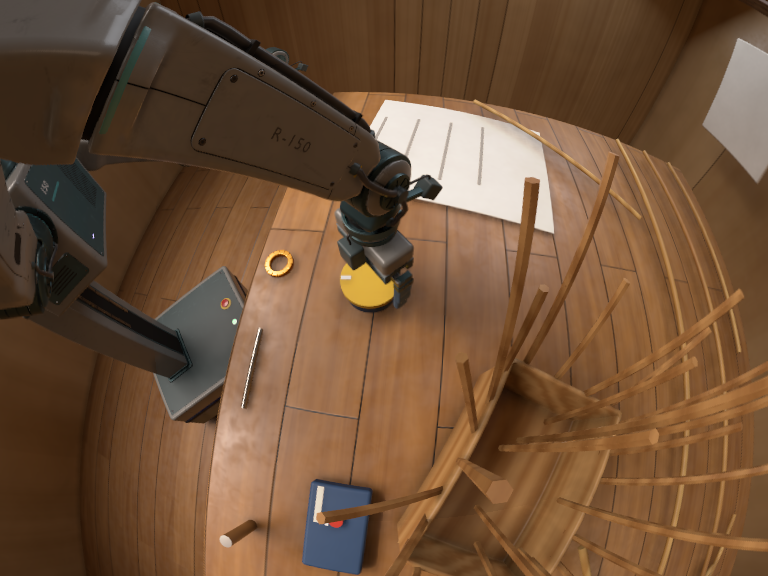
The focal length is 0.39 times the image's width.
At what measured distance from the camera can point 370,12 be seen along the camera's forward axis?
3.938ft

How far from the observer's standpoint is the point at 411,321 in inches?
19.19

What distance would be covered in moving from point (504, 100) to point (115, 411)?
3068 millimetres

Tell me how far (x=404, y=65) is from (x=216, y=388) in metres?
2.03

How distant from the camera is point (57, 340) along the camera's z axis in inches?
34.15

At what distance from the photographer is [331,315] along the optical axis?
494 millimetres

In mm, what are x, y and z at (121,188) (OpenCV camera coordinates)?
(-1633, -619, 1257)

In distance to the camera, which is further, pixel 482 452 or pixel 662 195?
pixel 662 195

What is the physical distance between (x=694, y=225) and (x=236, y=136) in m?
1.25

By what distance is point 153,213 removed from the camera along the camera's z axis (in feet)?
5.24

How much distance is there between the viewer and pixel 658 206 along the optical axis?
62.2 centimetres

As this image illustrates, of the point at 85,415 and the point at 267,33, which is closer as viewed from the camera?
the point at 85,415

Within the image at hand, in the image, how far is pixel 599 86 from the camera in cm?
129.4

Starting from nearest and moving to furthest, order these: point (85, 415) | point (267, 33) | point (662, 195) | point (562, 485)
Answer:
point (562, 485), point (662, 195), point (85, 415), point (267, 33)

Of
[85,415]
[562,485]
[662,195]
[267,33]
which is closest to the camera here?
[562,485]

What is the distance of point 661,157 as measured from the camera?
4.140 ft

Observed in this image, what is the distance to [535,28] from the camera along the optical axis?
110.2 cm

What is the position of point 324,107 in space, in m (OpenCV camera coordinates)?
(-0.037, -0.112, 0.158)

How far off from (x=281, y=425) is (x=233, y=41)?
1.549ft

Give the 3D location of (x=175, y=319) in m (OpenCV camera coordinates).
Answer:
(-0.851, 0.129, 0.999)

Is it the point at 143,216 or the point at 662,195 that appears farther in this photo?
the point at 143,216

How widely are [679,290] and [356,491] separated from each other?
87.0 centimetres

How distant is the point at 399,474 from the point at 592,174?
805mm
